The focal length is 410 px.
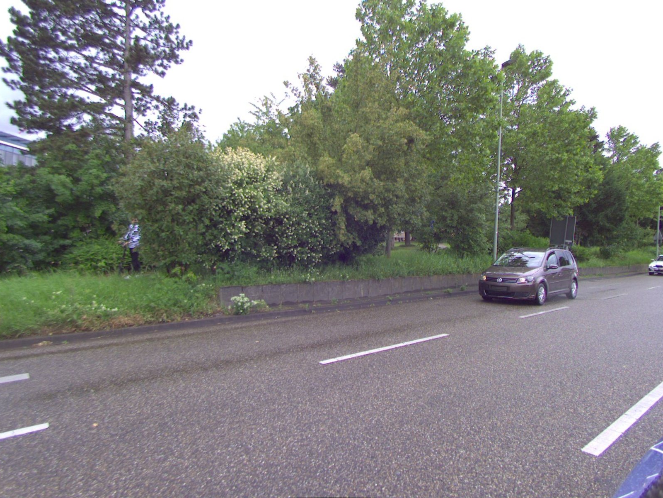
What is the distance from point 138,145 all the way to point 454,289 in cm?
1028

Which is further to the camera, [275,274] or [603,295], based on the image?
[603,295]

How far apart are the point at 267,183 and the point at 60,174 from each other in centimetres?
1043

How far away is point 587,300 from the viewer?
12566mm

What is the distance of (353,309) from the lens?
1019 centimetres

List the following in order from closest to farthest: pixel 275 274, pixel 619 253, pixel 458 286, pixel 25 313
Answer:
pixel 25 313 < pixel 275 274 < pixel 458 286 < pixel 619 253

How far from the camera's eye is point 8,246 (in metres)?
13.3

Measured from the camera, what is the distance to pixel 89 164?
15438mm

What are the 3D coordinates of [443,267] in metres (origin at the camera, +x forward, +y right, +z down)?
(14.25, 3.89, 0.61)

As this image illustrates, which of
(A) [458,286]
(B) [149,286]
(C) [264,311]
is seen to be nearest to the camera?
(B) [149,286]

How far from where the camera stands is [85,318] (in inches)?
271

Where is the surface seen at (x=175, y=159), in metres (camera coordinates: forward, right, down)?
(8.38, -3.18, -1.74)

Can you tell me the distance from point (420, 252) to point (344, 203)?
4.95 meters

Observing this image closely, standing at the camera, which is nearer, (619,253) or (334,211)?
(334,211)

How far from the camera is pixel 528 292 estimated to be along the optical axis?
11373 millimetres

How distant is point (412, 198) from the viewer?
12455 millimetres

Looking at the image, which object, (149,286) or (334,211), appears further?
(334,211)

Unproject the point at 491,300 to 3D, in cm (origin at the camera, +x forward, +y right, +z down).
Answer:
(1212, 472, 146)

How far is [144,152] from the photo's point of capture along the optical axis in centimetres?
880

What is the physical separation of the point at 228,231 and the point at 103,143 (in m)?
9.67

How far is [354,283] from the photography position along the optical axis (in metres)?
11.4

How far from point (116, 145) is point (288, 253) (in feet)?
31.7

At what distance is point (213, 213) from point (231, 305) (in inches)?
81.6
